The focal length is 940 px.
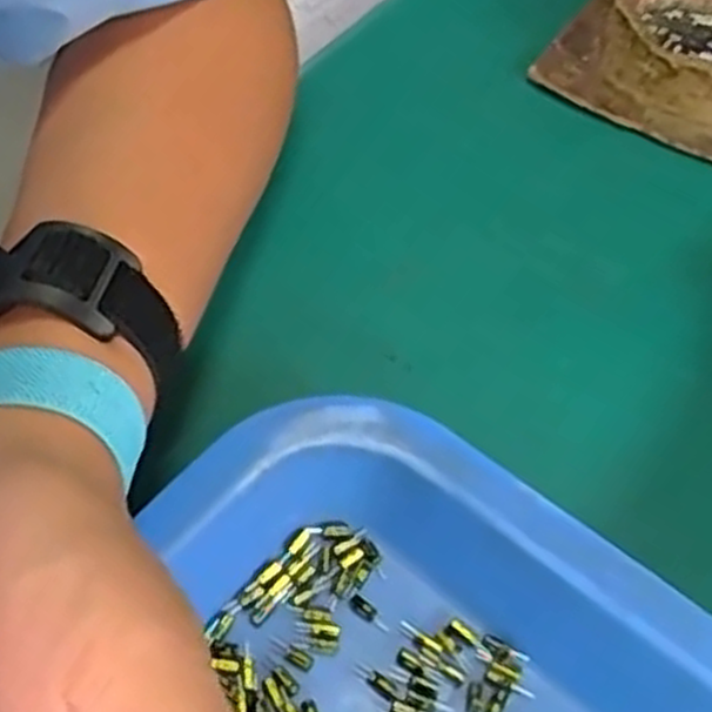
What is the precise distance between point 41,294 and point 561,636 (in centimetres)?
16.6

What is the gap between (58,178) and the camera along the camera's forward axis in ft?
1.092

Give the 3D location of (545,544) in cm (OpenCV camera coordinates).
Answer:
(4.9, 4.9, 26.2)

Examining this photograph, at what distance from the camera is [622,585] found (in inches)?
10.14

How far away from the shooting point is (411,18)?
465 millimetres

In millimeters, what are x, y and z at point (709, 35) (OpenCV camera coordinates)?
(157, -146, 437)

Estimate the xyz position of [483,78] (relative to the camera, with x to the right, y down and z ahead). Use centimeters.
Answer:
(5.7, -12.7, 42.9)

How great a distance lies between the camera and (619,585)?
25.8 cm

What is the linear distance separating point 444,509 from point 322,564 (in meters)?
0.044

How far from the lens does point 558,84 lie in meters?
0.411

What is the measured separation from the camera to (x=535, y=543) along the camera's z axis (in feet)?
0.860

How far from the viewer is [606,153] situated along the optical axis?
406mm

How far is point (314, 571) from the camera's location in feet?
0.947

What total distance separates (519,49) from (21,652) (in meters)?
0.359

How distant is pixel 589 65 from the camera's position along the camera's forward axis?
0.414m

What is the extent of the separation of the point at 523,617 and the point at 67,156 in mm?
218
